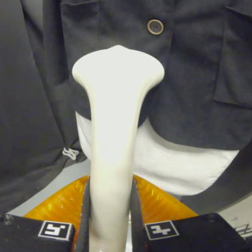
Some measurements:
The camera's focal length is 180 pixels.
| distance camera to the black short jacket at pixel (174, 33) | 17.3 centimetres |
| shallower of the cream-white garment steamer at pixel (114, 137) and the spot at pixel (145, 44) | the cream-white garment steamer at pixel (114, 137) |
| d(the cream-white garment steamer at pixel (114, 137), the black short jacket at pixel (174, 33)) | 15.4 centimetres |
